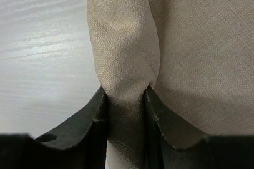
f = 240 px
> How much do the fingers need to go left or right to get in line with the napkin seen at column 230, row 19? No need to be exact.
Should be 53 millimetres to the right.
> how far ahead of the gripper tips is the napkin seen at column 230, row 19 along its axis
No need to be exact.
Close to 12 millimetres.
